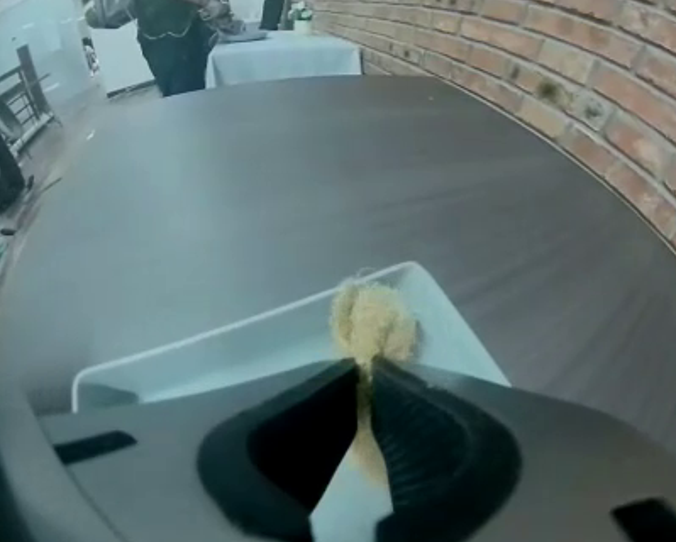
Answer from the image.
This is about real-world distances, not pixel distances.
Query: If I drew a straight line from the spot at (575, 310) to the spot at (243, 149), how long would it be?
Result: Approx. 383 millimetres.
Query: Determine whether the spot at (161, 385) is positioned farther from the camera than the spot at (419, 11).
Result: No.
Query: Depth-wise, which is further back, the spot at (243, 149) or the spot at (161, 237)?
Result: The spot at (243, 149).
Query: Which is the far one, the spot at (575, 310) or the spot at (292, 182)?
Result: The spot at (292, 182).
